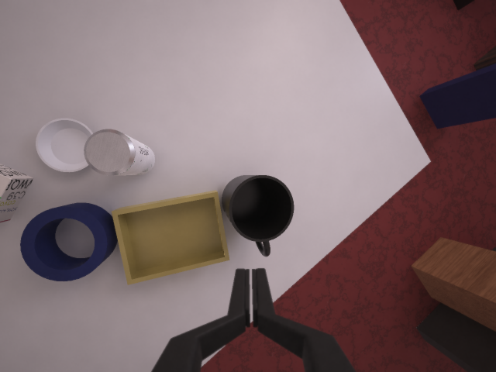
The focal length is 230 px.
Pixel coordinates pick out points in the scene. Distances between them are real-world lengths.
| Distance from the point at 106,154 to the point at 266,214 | 0.271 m |
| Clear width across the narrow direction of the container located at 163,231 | 0.104 m |
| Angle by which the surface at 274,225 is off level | 90 degrees |
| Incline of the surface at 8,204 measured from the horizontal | 90 degrees |
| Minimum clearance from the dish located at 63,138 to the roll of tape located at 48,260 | 0.050 m |
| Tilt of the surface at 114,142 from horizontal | 0 degrees |
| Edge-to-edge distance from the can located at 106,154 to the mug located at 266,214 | 0.127 m |
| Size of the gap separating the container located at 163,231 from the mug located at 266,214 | 0.006 m |
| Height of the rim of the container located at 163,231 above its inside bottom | 0.032 m |
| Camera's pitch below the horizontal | 78 degrees |
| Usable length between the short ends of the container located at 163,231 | 0.149 m |
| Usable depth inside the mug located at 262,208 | 0.106 m |
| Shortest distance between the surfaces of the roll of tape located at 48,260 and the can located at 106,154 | 0.074 m |
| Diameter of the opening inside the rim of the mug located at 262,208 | 0.088 m |
